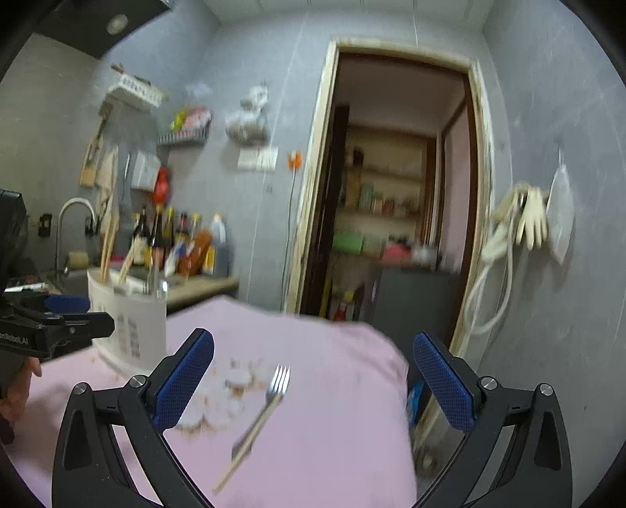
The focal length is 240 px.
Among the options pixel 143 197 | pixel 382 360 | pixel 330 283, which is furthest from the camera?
pixel 330 283

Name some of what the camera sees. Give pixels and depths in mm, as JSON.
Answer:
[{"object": "pink-covered table", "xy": [333, 410], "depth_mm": 281}, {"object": "fork", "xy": [260, 419], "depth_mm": 247}]

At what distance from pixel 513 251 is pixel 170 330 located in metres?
1.070

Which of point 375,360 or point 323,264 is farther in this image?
point 323,264

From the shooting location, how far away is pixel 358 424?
252 mm

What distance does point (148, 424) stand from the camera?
44 millimetres

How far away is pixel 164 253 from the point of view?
857 mm

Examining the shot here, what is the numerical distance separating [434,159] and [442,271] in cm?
126.5

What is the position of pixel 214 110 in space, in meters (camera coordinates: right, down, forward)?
(-0.472, -0.737, 0.943)

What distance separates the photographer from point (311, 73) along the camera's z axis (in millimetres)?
843

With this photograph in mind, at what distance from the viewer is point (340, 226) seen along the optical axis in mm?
2211

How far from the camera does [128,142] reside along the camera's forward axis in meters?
0.735

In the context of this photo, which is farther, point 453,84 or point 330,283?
point 330,283

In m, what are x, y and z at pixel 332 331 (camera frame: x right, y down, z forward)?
(0.049, 0.158, 0.523)

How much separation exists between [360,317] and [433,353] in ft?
5.216

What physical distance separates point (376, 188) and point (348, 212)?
13.66 inches

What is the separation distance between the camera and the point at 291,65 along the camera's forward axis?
2.802ft

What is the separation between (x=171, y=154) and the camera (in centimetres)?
100.8
